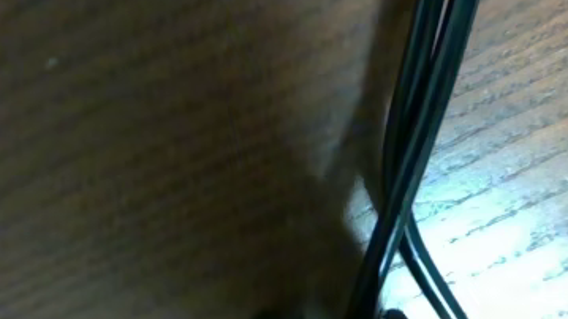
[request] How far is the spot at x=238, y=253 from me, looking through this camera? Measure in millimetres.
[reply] The camera sees the spot at x=238, y=253 at a depth of 94mm.
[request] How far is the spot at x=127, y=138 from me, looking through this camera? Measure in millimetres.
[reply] The camera sees the spot at x=127, y=138 at a depth of 88mm.
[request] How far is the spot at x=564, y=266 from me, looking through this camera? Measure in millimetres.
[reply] The camera sees the spot at x=564, y=266 at a depth of 99mm.
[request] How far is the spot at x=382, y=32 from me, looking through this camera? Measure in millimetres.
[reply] The camera sees the spot at x=382, y=32 at a depth of 85mm.
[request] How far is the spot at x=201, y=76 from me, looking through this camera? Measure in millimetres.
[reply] The camera sees the spot at x=201, y=76 at a depth of 86mm.
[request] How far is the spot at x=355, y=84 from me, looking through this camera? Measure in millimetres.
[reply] The camera sees the spot at x=355, y=84 at a depth of 87mm.
